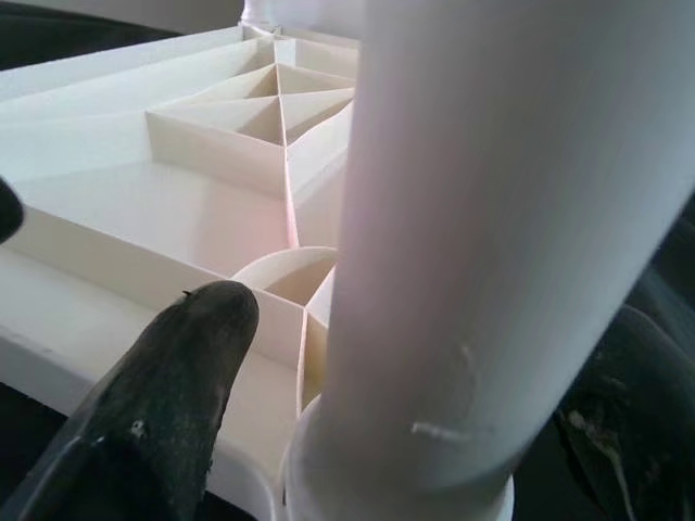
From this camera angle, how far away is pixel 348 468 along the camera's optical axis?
0.233 feet

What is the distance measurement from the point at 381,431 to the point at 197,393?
29 millimetres

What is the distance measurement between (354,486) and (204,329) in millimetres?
36

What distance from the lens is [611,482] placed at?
64mm

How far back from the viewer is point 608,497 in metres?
0.065

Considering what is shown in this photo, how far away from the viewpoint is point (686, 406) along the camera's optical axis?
0.062 metres

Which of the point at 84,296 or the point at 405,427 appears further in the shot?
the point at 84,296

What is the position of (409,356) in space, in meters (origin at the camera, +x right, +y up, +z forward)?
(0.008, -0.013, 0.056)

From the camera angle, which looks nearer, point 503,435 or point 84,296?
point 503,435

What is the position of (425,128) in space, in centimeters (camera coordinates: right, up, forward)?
(0.9, 1.4, 4.8)

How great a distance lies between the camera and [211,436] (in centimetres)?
7.1

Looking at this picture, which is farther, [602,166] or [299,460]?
[299,460]

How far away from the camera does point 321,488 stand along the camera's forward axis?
0.243 ft

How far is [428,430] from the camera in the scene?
0.061m

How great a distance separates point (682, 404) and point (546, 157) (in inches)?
1.55

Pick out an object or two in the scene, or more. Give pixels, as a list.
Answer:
- leg (488, 217)

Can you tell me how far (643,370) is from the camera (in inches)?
2.48

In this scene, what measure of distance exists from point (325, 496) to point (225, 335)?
32 mm
